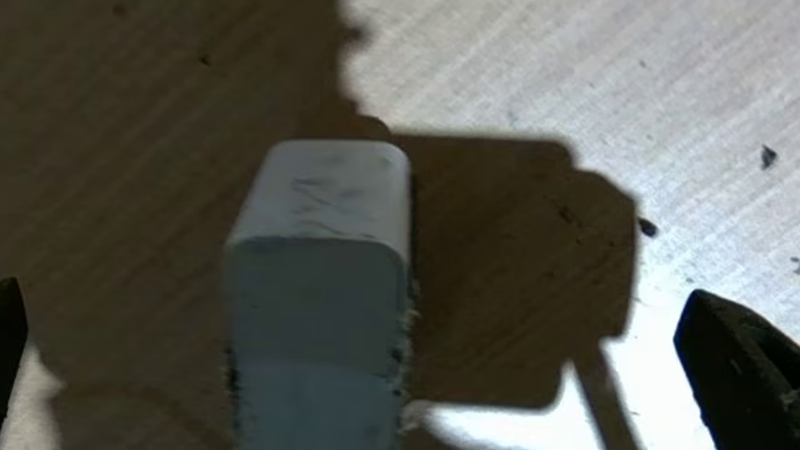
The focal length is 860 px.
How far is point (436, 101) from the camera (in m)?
0.167
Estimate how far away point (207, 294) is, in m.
0.181
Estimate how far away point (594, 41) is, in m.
0.160
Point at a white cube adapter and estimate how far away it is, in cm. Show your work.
Location: (318, 295)
Edges: (230, 333), (408, 333)
Size in pixels = 408 - 230 = 178 px
True size ≈ 2.6 cm
Distance = focal length * true size / size in pixels = 860 * 2.6 / 178 = 12.6 cm
